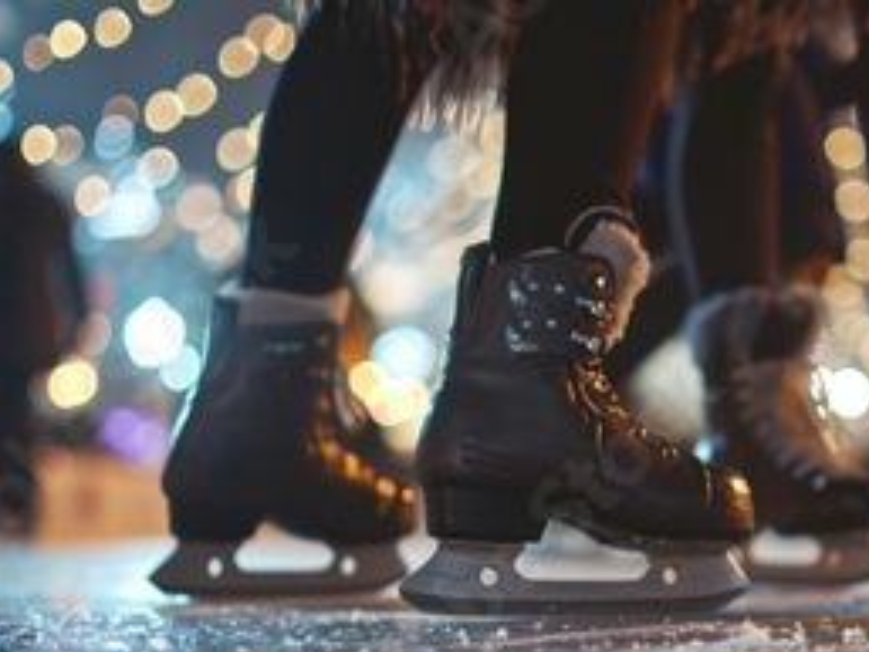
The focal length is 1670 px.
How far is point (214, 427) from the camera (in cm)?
155.1
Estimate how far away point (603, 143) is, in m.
1.33
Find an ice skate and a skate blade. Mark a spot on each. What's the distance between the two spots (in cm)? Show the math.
Ice skate: at (559, 454), depth ~ 129.5 cm
Skate blade: at (586, 596), depth ~ 133.3 cm
Offset across the image ~ 11.5 cm
Depth offset = 133.3 - 129.5 = 3.8 cm
Straight-line distance = sqrt(offset across the image**2 + depth offset**2) = sqrt(11.5**2 + 3.8**2) = 12.1 cm
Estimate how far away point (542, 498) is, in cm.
130.9
